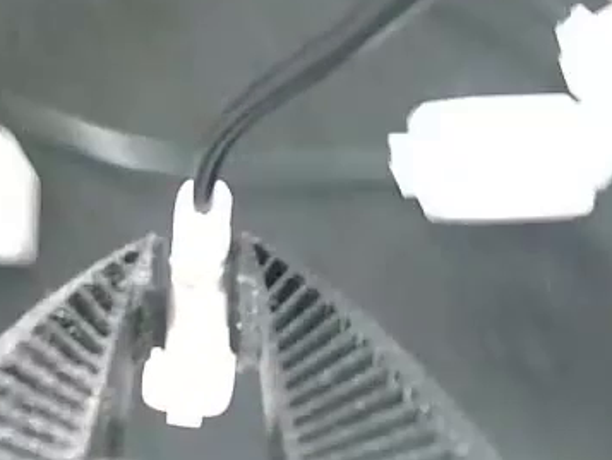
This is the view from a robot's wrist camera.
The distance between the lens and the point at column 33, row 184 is 24.7 cm.
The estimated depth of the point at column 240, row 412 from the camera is 24.9 cm.
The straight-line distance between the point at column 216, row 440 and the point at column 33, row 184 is 10.0 cm.
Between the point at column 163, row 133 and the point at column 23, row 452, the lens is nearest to the point at column 23, row 452.
